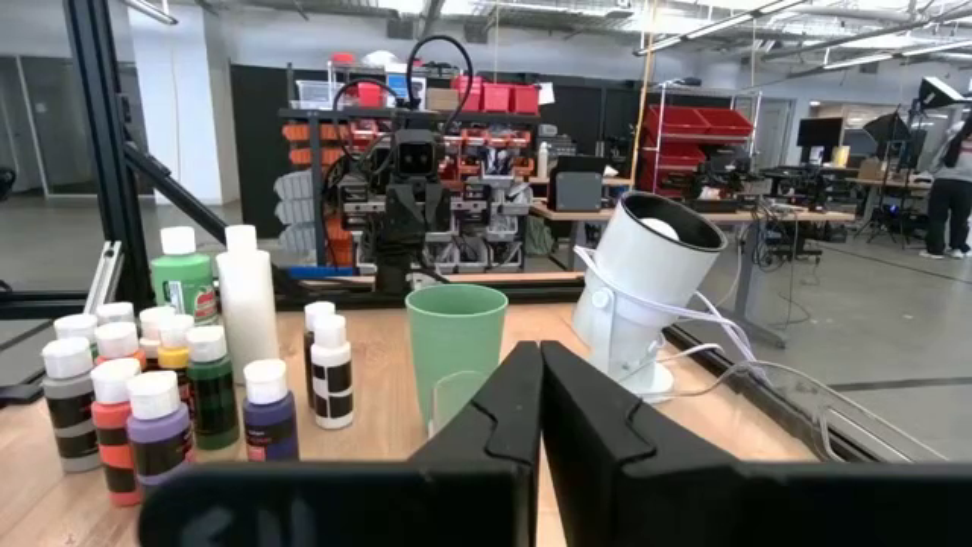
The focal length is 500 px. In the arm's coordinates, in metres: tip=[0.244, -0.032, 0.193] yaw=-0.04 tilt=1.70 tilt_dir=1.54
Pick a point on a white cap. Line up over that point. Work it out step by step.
White cap: pixel (66, 354)
Where the gripper would land: below the image
Offset right in the image: about -0.317 m
Offset up in the image: about 0.229 m
Image right, in the arm's axes = (cos(yaw), sin(yaw)) = (cos(-0.04), sin(-0.04)) = (0.999, -0.040)
Image up, in the arm's axes = (-sin(yaw), cos(yaw)) = (0.040, 0.999)
Move = offset right * image right + offset up * image up = -0.317 * (0.999, -0.040) + 0.229 * (0.040, 0.999) = (-0.308, 0.241) m
New position = tip + move = (0.244, -0.032) + (-0.308, 0.241) = (-0.064, 0.209) m
Distance to move = sqrt((-0.308)^2 + 0.241^2) = 0.391 m
Lined up before moving (within 0.02 m)? 0.391 >= 0.02, so no
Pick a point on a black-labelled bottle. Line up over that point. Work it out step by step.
Black-labelled bottle: pixel (69, 392)
Where the gripper would land: below the image
Offset right in the image: about -0.316 m
Offset up in the image: about 0.225 m
Image right, in the arm's axes = (cos(yaw), sin(yaw)) = (cos(-0.04), sin(-0.04)) = (0.999, -0.040)
Image up, in the arm's axes = (-sin(yaw), cos(yaw)) = (0.040, 0.999)
Move = offset right * image right + offset up * image up = -0.316 * (0.999, -0.040) + 0.225 * (0.040, 0.999) = (-0.307, 0.237) m
New position = tip + move = (0.244, -0.032) + (-0.307, 0.237) = (-0.063, 0.205) m
Distance to move = sqrt((-0.307)^2 + 0.237^2) = 0.388 m
Lined up before moving (within 0.02 m)? 0.388 >= 0.02, so no
